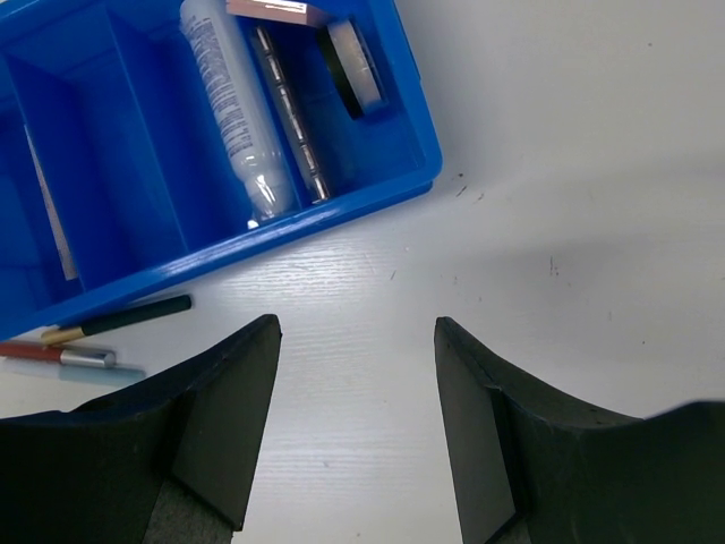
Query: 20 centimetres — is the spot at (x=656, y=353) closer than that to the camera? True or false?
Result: False
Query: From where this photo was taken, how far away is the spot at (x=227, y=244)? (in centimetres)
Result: Approximately 26.2 centimetres
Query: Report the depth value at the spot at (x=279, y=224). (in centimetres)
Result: Approximately 25.8 centimetres
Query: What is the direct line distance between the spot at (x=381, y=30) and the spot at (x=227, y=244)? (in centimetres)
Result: Approximately 15.1 centimetres
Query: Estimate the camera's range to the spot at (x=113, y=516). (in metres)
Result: Approximately 0.062 metres
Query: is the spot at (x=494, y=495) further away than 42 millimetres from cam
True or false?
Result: True
